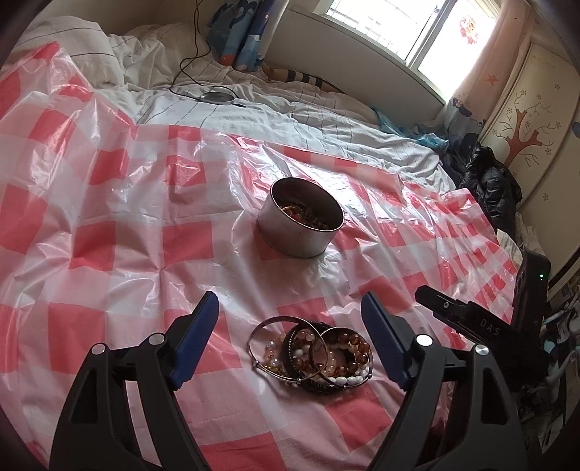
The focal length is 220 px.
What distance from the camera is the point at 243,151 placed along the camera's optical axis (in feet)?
1.165

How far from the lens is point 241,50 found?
0.628m

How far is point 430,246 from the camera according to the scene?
386mm

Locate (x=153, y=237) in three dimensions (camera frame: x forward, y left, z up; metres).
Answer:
(0.202, 0.140, -0.001)

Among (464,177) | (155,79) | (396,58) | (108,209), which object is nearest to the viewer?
(108,209)

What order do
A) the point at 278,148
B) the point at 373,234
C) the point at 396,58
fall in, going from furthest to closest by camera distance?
1. the point at 396,58
2. the point at 278,148
3. the point at 373,234

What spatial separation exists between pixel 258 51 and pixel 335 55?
415 millimetres

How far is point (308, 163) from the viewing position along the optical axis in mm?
436

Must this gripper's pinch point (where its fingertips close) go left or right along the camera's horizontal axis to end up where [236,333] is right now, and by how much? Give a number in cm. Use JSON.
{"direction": "left", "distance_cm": 4.3}

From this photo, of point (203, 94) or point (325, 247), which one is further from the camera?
point (203, 94)

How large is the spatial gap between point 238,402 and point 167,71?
81.9 centimetres

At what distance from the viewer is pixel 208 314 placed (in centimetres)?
10.4

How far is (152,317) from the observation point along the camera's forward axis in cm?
14.8

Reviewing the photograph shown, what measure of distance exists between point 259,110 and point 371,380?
0.635 meters

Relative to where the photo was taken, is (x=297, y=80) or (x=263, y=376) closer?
(x=263, y=376)

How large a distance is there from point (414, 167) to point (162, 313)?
967 millimetres

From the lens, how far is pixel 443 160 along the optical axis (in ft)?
3.172

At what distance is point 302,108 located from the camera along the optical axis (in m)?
0.702

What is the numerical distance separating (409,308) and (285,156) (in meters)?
0.339

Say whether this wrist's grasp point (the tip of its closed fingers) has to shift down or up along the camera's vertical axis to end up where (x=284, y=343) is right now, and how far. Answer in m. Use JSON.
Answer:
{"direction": "down", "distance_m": 0.056}

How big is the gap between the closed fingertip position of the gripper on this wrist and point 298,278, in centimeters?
11.4

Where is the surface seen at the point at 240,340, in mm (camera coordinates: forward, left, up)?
(169, 39, -87)

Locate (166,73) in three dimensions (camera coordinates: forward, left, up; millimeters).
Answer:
(493, 387, 520)

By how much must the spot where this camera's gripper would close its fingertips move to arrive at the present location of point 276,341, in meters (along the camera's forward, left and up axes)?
(0.052, 0.010, -0.058)

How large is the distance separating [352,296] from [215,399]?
0.186 m

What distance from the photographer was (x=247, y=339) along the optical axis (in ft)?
0.564

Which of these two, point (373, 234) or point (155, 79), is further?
point (155, 79)
